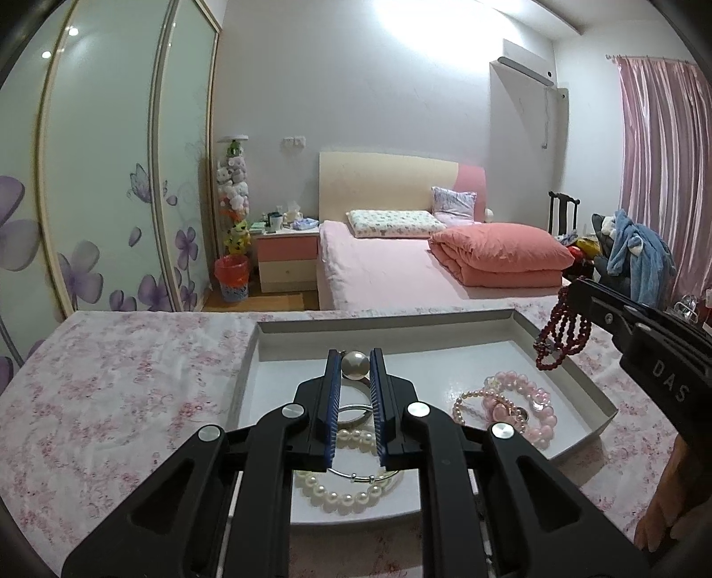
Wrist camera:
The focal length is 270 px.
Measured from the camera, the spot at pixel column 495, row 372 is 26 cm away.
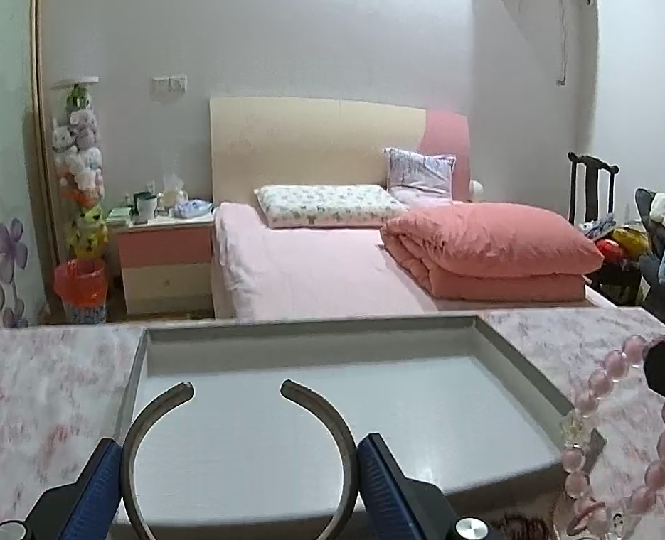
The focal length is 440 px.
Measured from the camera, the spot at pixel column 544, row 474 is 24 cm away.
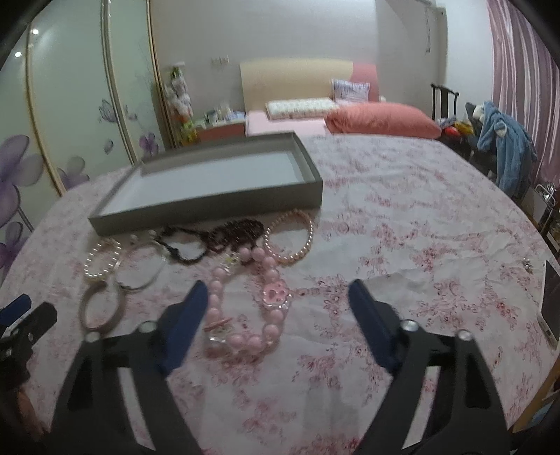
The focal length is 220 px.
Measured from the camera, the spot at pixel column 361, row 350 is 12 cm away.
